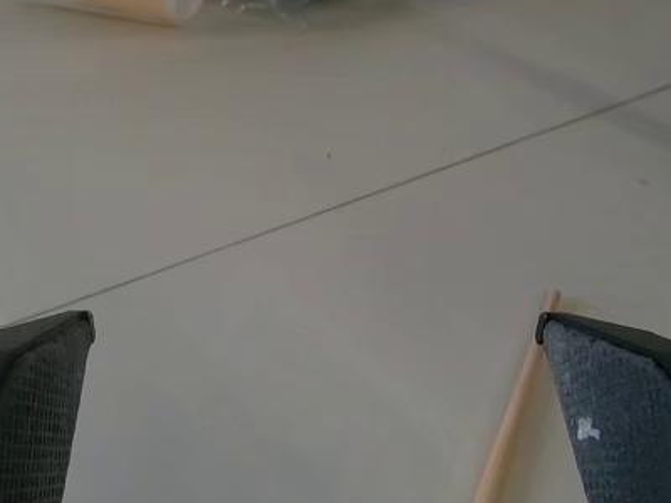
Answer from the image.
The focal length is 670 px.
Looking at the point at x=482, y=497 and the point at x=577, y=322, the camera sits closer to the point at x=577, y=322.
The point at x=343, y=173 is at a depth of 325mm.
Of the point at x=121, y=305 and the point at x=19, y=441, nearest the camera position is the point at x=19, y=441.
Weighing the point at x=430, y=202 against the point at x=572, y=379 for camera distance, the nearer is the point at x=572, y=379.
